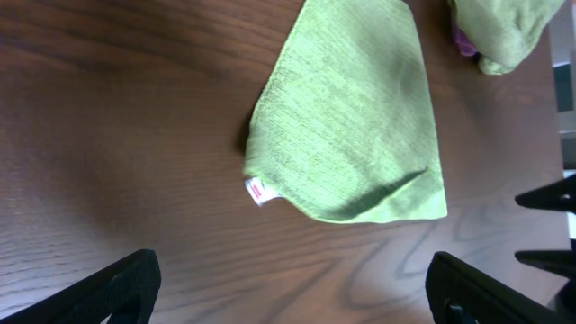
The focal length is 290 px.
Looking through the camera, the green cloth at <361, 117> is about 331 mm away.
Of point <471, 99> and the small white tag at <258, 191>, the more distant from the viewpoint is point <471, 99>.
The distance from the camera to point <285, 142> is 274 mm.
